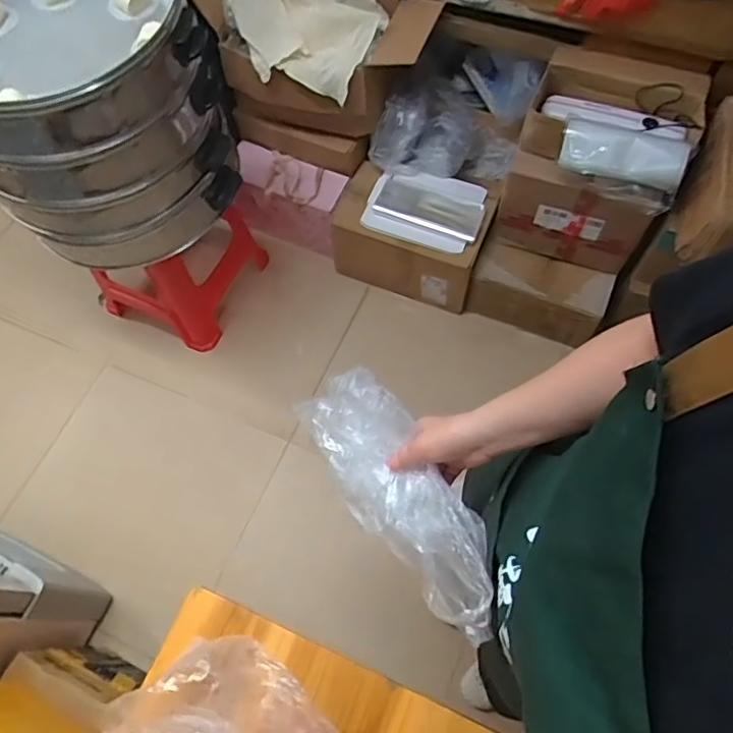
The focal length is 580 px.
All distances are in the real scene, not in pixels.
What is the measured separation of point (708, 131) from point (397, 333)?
91.6 cm

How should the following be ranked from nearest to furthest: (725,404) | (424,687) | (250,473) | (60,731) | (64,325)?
(725,404) → (60,731) → (424,687) → (250,473) → (64,325)

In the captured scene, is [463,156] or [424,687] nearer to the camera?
[424,687]

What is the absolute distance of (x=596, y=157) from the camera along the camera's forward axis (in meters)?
1.181

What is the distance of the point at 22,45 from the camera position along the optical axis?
1.172m

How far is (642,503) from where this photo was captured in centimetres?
29.1

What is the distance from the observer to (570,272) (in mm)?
1532

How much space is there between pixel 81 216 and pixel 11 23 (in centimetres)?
39.2

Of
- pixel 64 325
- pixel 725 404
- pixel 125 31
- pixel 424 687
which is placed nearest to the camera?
pixel 725 404

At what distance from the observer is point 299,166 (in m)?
1.696

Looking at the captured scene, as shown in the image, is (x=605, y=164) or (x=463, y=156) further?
(x=463, y=156)

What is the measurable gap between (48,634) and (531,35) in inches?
65.99

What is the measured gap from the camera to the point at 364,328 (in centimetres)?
178.6

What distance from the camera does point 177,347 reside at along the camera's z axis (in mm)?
1777

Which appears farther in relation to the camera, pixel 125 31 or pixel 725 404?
pixel 125 31

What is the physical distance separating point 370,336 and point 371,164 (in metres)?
0.498

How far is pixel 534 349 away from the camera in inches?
65.76

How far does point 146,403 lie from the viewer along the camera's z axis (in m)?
1.617

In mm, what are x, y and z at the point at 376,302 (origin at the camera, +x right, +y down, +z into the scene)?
(30, -197, 1798)

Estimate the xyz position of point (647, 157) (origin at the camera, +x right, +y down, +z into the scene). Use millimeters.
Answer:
(564, -419, 1163)

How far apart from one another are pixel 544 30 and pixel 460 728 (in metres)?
1.358

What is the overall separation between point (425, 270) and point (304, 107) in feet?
1.707

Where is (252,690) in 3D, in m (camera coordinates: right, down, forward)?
(-0.128, 0.365, 0.654)
